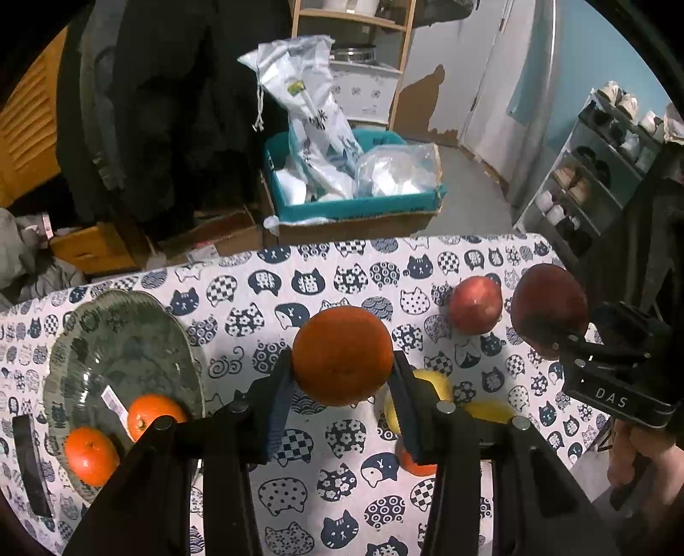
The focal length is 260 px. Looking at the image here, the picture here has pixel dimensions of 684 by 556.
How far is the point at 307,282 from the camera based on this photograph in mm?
303

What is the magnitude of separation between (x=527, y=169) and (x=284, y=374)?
1.617 m

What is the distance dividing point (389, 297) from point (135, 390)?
1.071 ft

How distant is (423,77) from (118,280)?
171.4 cm

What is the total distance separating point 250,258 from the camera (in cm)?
29.4

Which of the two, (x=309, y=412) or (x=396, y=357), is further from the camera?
(x=309, y=412)

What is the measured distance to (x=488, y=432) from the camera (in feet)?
0.212

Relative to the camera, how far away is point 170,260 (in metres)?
0.565

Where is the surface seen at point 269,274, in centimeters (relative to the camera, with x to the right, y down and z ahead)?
(-8.1, -1.6, 29.4)

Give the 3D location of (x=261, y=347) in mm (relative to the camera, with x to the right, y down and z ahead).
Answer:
(-75, 57, 241)

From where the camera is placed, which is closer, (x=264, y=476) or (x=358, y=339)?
(x=358, y=339)

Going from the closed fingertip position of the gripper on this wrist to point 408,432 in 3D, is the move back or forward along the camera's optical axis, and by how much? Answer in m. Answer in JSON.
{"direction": "back", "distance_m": 0.055}

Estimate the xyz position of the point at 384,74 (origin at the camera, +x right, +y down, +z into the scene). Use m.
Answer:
(0.110, -0.540, 0.492)

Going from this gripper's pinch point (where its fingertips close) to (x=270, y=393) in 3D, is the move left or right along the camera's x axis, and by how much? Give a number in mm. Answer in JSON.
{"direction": "left", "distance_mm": 24}

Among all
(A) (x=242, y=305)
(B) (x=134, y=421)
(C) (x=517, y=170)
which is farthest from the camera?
(C) (x=517, y=170)

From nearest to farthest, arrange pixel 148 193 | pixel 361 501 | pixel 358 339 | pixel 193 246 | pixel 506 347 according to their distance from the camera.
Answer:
1. pixel 358 339
2. pixel 361 501
3. pixel 506 347
4. pixel 148 193
5. pixel 193 246

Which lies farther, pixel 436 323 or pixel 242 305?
pixel 436 323

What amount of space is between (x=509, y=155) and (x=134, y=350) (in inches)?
76.26

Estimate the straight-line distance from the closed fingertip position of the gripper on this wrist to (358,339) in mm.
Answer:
33

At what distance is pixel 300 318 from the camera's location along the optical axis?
0.280 m

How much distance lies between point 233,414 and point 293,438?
0.162 metres

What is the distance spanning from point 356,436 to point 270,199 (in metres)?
0.418

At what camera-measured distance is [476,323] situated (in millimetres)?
276

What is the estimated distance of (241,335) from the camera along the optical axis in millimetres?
245

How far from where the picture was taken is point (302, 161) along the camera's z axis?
45.3 centimetres

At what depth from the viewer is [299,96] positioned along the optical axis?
1.129 feet

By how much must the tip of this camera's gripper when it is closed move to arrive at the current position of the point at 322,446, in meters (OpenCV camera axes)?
(-0.015, 0.108, 0.076)
